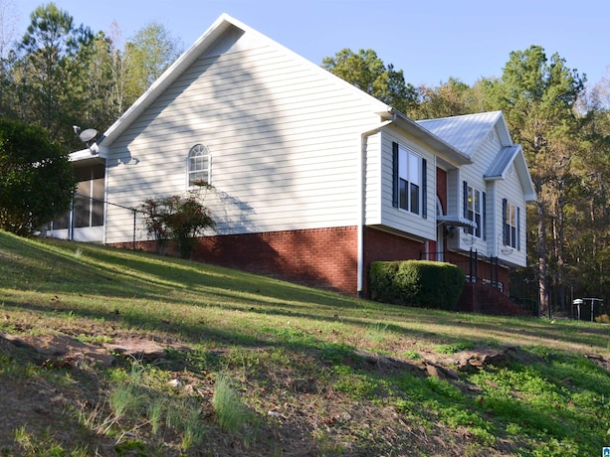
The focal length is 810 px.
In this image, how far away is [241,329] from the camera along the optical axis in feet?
32.7

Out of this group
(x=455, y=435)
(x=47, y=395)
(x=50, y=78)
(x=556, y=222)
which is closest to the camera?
(x=47, y=395)

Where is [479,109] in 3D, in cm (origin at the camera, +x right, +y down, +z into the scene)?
(1135, -775, 5288)

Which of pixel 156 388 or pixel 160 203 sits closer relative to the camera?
pixel 156 388

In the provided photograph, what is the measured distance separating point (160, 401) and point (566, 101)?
139 feet

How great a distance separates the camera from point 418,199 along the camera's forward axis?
2354cm

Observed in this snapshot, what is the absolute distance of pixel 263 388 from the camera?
7260 millimetres

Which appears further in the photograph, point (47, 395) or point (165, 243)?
point (165, 243)

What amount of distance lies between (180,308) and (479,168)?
63.1 feet

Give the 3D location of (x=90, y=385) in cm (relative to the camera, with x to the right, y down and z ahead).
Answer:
(-166, 122, 628)

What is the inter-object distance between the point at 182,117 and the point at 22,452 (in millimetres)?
20205

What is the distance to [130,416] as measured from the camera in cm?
591

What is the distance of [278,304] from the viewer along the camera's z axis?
15.3 meters

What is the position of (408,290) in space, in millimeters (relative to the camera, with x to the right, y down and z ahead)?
(2625, 1578, 20580)

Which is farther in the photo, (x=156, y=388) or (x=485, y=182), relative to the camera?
(x=485, y=182)

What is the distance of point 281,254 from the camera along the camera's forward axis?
22.6 metres

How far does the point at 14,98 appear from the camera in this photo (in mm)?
37230

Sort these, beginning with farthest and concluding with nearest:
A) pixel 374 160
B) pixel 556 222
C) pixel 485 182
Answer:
1. pixel 556 222
2. pixel 485 182
3. pixel 374 160

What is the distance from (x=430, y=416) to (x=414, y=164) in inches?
635

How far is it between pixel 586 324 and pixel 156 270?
11.4 m

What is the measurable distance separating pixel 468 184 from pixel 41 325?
21.6 m

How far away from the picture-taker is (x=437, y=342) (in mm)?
11443

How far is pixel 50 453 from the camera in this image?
5.10 m
